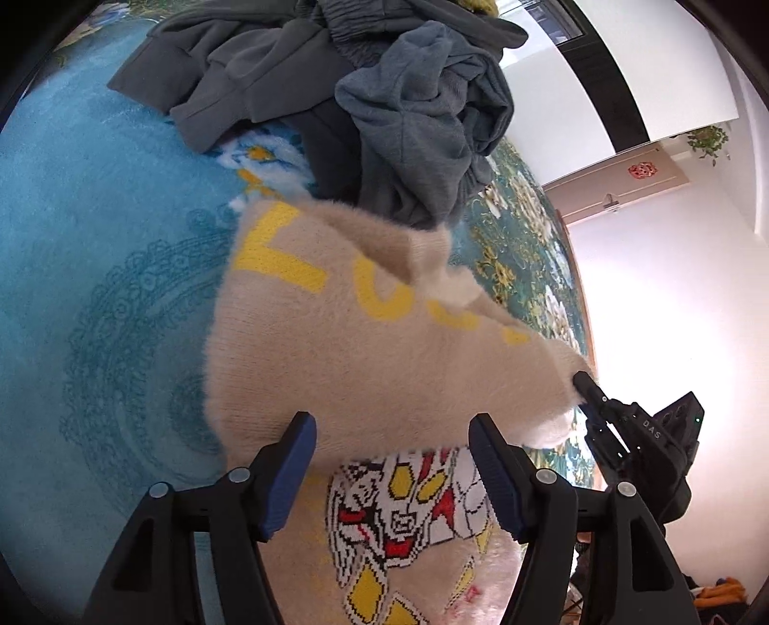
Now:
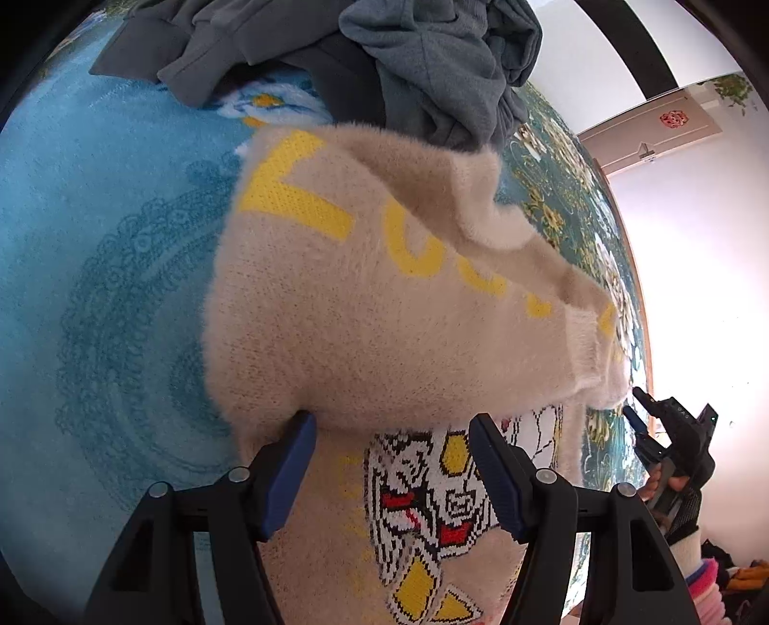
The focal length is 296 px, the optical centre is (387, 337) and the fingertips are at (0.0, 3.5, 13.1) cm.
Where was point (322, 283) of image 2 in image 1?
[302, 327]
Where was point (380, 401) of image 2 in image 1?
[351, 424]
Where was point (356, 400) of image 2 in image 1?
[330, 423]
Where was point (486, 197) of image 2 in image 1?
[438, 266]
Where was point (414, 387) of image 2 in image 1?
[381, 413]
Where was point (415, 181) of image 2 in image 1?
[377, 253]
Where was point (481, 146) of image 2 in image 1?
[437, 225]
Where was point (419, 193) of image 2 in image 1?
[381, 260]
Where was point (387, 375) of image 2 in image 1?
[357, 403]
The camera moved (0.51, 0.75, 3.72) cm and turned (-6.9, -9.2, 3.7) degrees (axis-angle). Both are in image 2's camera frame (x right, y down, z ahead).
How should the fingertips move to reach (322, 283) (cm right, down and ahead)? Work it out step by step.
Match in image 1: (302, 327)
Lens distortion: small
Without the rotation = (302, 327) rotated by (6.9, 9.2, -3.7) degrees = (349, 296)
Shift in x = 349 − 322 = 27 px
Pixels from centre = 349 − 387 = -38 px
Depth = (focal length × move right − pixels from centre × move ahead) / shift = (296 × 0.51 − (-38) × 3.72) / 27 = (150.96 − (-141.36)) / 27 = 292.32 / 27 = 10.8 cm
Right of the camera = (x − centre x) × depth / focal length = (322 − 387) × 10.8 / 296 = -2.4 cm
Down from the camera = (y − centre y) × depth / focal length = (283 − 337) × 10.8 / 296 = -2.0 cm
Offset = (right, down, depth) − fingertips = (-2.4, -2.0, 10.8) − (0.0, 3.5, 13.1) = (-2.4, -5.5, -2.3) cm
Between the fingers? no
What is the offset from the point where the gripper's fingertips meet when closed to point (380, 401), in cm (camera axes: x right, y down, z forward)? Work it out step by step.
Match in image 1: (351, 424)
Lens distortion: too large to triangulate
Estimated depth ≈ 12.3 cm
Right of the camera = (x − centre x) × depth / focal length = (380 − 387) × 12.3 / 296 = -0.3 cm
Down from the camera = (y − centre y) × depth / focal length = (401 − 337) × 12.3 / 296 = 2.7 cm
Offset = (right, down, depth) − fingertips = (-0.3, 2.7, 12.3) − (0.0, 3.5, 13.1) = (-0.3, -0.8, -0.8) cm
Between the fingers? yes
